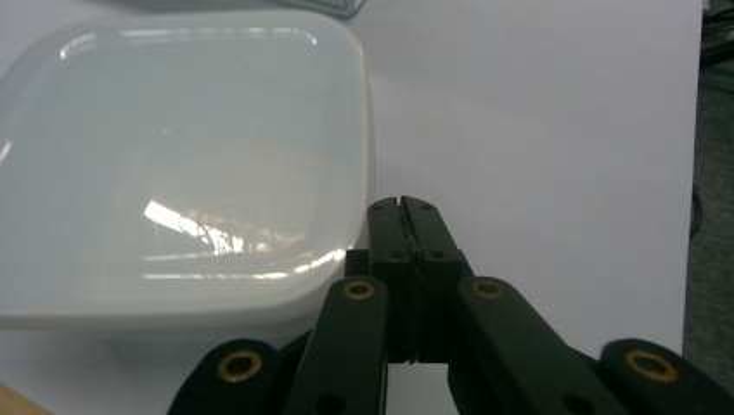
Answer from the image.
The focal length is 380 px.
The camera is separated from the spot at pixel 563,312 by 15 cm.
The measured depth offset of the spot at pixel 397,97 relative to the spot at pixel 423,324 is 13 cm.
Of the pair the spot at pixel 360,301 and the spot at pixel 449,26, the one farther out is the spot at pixel 449,26.
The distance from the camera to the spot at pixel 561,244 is 17 cm.
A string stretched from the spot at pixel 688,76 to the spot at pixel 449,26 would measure 14 cm.
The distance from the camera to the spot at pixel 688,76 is 21 cm.
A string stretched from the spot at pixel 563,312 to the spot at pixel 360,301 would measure 12 cm.
